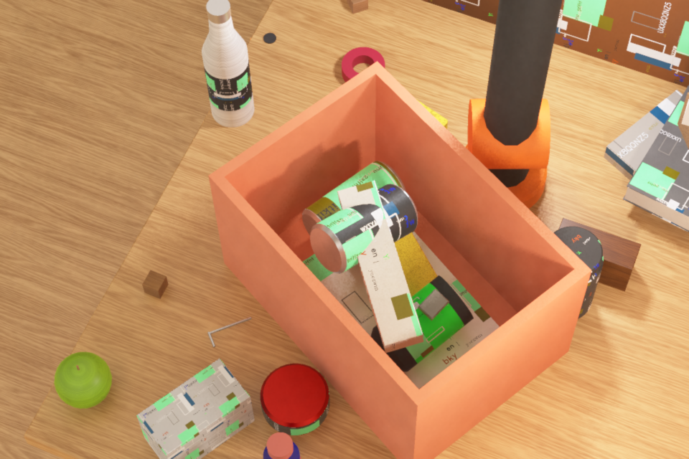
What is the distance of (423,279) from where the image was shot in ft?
6.00

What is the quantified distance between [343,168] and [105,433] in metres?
0.46

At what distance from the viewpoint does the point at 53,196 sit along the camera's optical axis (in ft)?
9.87

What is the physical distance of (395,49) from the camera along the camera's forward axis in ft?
6.83

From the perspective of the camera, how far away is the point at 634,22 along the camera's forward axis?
1.97 m

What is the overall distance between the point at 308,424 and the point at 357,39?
1.990 ft

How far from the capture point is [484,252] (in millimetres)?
1843

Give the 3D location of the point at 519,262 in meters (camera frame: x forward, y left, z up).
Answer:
(1.770, -0.213, -0.040)

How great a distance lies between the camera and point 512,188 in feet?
6.31

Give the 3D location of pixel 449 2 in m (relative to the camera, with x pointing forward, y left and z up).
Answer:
(2.101, -0.152, 0.328)

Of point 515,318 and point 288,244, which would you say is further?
point 288,244

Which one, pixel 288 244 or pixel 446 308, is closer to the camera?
pixel 446 308

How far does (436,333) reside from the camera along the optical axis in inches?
69.14

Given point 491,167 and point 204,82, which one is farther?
point 204,82

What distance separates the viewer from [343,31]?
2098mm

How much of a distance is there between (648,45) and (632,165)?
179mm

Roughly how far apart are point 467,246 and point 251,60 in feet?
1.44
